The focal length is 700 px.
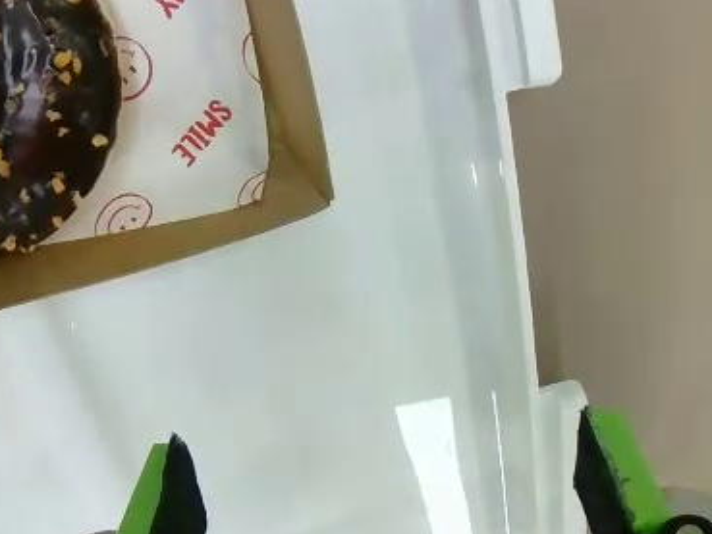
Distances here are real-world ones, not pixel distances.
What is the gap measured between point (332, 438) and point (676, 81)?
0.168 meters

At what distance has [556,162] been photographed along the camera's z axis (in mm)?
212

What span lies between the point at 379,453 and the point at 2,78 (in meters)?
0.176

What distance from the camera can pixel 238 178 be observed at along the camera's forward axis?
19.5 centimetres

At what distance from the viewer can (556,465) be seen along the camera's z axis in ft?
0.768

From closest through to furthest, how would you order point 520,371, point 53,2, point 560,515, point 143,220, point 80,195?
point 53,2 < point 80,195 < point 143,220 < point 520,371 < point 560,515

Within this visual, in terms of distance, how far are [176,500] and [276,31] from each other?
0.375ft

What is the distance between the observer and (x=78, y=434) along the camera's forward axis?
0.232 meters

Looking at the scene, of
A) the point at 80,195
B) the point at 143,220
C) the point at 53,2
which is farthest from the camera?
the point at 143,220

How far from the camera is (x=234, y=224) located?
0.578 feet

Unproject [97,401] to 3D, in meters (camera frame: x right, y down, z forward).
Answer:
(-0.089, 0.047, 0.227)

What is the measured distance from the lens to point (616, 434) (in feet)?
0.398

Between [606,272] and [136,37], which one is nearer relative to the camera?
[136,37]

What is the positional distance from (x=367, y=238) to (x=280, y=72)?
5.8 cm

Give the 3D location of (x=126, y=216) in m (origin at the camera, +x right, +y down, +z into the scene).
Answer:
(-0.065, -0.014, 0.191)

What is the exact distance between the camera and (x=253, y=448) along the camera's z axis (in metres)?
0.241

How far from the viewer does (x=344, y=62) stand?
185mm

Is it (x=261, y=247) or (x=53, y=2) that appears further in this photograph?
(x=261, y=247)

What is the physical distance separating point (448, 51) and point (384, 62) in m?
0.018

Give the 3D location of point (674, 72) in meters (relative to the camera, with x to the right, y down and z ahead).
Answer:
(0.103, -0.061, 0.203)

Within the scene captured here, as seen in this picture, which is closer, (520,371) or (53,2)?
(53,2)

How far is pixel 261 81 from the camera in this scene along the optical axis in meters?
0.184
